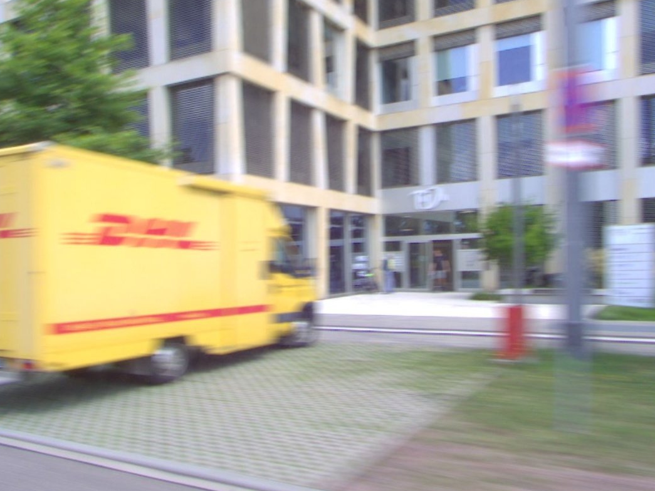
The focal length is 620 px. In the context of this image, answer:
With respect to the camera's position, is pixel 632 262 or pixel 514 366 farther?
pixel 632 262

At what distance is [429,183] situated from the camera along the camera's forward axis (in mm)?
27755

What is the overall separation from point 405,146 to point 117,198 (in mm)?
22363

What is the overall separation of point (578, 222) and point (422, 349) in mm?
3265

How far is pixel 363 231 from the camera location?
1115 inches

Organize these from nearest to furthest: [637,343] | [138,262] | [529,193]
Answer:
1. [138,262]
2. [637,343]
3. [529,193]

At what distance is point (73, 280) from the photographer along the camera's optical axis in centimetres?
674

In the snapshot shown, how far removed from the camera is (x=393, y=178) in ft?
93.7

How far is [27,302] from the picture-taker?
254 inches

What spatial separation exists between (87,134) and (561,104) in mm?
10307

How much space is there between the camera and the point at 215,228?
907 cm

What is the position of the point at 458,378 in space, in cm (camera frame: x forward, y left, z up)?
(786, -168, -165)

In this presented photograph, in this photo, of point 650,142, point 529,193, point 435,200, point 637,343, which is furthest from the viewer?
point 435,200

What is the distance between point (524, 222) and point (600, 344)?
13.4 meters

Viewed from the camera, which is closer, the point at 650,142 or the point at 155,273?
the point at 155,273

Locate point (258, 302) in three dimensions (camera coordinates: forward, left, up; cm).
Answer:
(994, 112, -90)

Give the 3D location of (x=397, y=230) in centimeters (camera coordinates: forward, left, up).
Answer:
(3161, -360, 74)

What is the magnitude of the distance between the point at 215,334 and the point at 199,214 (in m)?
1.69

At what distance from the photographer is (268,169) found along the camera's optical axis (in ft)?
70.9

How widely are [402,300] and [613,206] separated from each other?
358 inches

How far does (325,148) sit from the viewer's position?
25176 millimetres

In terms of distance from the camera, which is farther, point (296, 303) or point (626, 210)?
point (626, 210)

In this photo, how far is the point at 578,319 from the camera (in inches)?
348
